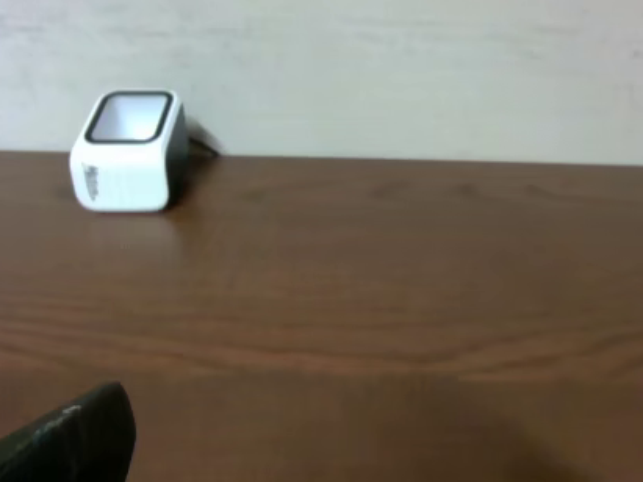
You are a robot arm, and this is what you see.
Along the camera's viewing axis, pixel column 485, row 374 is 12.3 in out.
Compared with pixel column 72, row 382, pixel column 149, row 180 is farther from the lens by 6.4 in.
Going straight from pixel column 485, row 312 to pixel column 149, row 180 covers 12.9 in.
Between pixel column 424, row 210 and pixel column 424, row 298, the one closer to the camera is pixel column 424, row 298.
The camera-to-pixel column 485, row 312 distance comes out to 14.3 in.
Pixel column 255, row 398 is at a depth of 12.2 in.
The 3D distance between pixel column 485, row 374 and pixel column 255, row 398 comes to 5.6 in.
